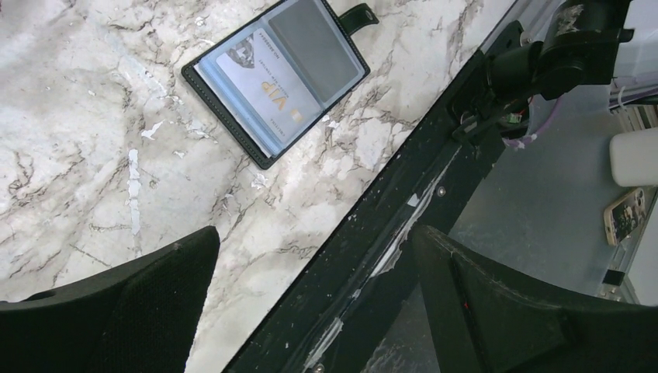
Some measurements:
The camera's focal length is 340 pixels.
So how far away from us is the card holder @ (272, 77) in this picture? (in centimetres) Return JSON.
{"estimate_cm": 29}
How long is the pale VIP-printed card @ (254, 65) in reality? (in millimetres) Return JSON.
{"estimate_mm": 86}
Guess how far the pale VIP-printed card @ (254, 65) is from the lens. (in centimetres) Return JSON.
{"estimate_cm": 28}
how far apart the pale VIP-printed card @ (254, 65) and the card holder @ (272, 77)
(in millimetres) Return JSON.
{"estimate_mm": 17}
